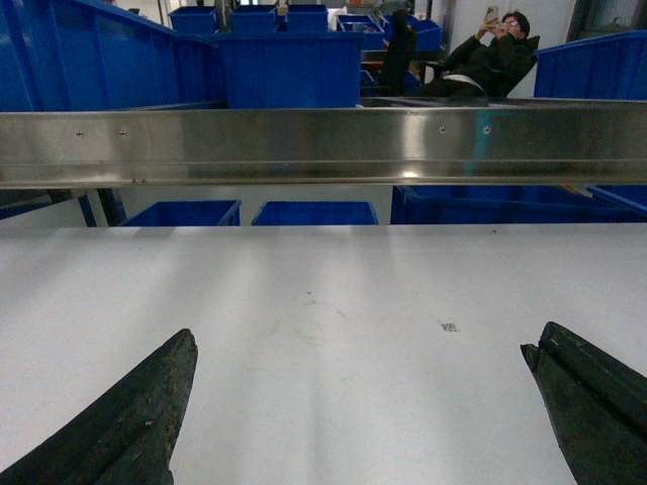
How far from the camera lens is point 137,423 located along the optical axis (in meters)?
0.073

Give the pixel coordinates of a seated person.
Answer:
(495, 56)

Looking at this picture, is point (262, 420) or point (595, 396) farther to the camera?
point (262, 420)

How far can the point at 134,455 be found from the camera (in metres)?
0.073

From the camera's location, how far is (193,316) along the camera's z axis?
1.432 feet

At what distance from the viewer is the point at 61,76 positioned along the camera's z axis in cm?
52.4

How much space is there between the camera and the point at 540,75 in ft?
4.129

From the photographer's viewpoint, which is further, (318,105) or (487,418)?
(318,105)

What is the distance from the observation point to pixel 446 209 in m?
0.892

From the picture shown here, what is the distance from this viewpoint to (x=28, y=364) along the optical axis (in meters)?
0.379

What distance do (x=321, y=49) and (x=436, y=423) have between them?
86.2 cm

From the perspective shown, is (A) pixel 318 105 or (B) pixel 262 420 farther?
(A) pixel 318 105

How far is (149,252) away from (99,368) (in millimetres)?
219

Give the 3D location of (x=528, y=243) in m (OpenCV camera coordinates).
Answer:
(0.277, -0.013, 0.578)

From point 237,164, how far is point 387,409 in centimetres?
36.6

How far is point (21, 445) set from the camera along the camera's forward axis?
306 mm

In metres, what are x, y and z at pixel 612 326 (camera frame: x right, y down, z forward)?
(0.290, 0.078, 0.422)

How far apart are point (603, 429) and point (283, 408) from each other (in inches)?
11.21
